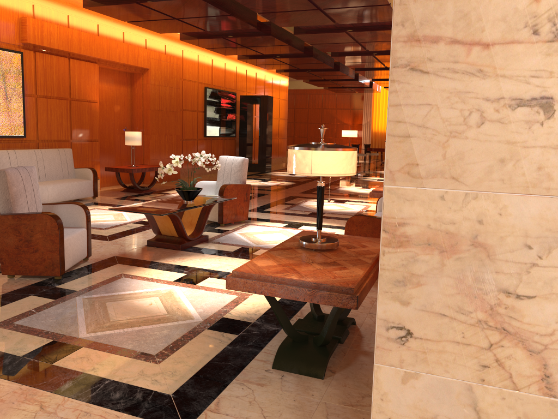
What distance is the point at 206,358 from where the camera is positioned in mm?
2892

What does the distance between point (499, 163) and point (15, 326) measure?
10.6 ft

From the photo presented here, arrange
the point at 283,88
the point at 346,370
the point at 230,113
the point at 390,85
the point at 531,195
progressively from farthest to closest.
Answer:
1. the point at 283,88
2. the point at 230,113
3. the point at 346,370
4. the point at 390,85
5. the point at 531,195

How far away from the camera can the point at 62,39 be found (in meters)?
8.89

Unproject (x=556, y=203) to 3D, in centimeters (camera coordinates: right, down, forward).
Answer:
(79, 4, 137)

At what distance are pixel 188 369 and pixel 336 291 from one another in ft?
3.34

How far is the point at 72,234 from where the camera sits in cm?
451

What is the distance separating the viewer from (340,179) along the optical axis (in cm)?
1435

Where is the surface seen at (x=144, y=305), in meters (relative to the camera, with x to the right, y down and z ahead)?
(-1.04, 0.89, 3.74)

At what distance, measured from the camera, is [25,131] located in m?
8.37

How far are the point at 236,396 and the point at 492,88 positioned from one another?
76.2 inches

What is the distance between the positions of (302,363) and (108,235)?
13.3ft

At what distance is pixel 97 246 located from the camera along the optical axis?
217 inches

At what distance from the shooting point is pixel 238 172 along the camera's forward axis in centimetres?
716

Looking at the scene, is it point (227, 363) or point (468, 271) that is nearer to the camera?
point (468, 271)

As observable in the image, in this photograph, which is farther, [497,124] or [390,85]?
[390,85]

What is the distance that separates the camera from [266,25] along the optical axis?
32.3 feet

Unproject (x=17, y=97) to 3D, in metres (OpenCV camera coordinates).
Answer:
(-4.44, -1.56, 8.18)

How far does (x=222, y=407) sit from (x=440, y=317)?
1357 millimetres

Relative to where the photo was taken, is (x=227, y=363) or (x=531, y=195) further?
(x=227, y=363)

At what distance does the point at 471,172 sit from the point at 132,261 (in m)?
4.14

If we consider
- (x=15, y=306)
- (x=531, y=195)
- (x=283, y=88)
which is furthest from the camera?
(x=283, y=88)

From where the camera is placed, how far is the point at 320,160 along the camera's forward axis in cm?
292
